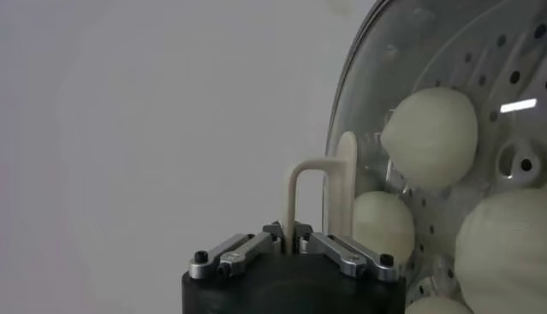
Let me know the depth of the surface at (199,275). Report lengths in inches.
Approximately 5.6 inches.
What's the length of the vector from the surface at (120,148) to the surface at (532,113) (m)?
Approximately 0.562 meters.
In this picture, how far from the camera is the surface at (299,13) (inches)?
Approximately 20.4 inches.
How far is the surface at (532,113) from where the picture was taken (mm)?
Approximately 161 millimeters.
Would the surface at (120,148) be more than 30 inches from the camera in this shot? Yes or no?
No.
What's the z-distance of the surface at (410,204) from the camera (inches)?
Approximately 10.4 inches.
